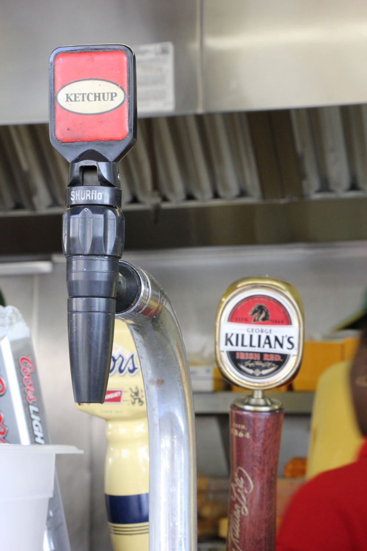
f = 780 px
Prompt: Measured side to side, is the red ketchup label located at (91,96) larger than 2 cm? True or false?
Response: True

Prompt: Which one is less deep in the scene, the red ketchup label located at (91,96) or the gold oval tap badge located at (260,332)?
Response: The red ketchup label

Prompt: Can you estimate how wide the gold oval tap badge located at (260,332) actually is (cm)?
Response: 7.4 cm

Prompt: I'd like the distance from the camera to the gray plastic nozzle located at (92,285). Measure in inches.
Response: 17.2 in

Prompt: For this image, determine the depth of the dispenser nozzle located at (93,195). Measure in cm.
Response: 44.1 cm

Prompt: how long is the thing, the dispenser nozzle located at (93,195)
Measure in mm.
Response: 201 mm

